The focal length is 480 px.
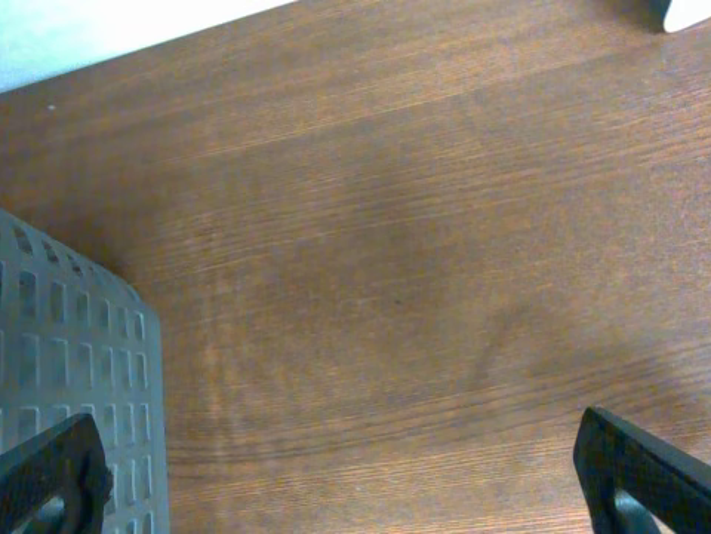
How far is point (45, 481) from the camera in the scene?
7.6 cm

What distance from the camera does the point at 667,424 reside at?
0.327 metres

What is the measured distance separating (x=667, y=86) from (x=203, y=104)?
0.401 m

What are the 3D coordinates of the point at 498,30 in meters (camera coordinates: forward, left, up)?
(0.425, -0.126, 0.208)

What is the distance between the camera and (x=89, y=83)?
0.493m

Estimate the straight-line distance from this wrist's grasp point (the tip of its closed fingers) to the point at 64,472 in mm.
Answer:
49

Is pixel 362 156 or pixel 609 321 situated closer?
pixel 609 321

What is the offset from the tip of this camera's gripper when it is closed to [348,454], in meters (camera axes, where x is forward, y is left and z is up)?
(0.263, 0.001, -0.106)

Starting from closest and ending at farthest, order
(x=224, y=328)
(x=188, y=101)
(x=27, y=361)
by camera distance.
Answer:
(x=27, y=361) < (x=224, y=328) < (x=188, y=101)

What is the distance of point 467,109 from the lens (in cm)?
41.1

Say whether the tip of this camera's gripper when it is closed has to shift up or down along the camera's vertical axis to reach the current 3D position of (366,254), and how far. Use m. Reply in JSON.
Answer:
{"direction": "up", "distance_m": 0.044}

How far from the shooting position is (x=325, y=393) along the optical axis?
0.372m

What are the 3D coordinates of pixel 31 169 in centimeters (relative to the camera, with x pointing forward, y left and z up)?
(47.8, 33.0, 9.9)

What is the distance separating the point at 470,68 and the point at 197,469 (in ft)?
1.321

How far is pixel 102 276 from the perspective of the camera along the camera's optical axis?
331 mm

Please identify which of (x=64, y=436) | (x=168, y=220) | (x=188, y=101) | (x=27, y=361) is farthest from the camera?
(x=188, y=101)

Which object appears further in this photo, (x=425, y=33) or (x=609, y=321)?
(x=425, y=33)

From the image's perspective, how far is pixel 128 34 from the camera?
0.479m

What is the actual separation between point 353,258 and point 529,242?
0.138 meters

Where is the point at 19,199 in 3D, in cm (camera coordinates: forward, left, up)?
(47.1, 33.8, 6.8)

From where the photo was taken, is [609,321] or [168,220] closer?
[609,321]

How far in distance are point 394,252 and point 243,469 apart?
20.6 cm

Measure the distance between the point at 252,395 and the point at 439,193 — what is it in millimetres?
222

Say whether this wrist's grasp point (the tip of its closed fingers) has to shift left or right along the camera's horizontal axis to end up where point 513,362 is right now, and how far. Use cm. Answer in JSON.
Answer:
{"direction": "right", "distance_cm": 11.9}

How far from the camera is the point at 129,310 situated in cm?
34.7

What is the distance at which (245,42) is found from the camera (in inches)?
18.51

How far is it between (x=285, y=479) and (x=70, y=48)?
1.542 ft
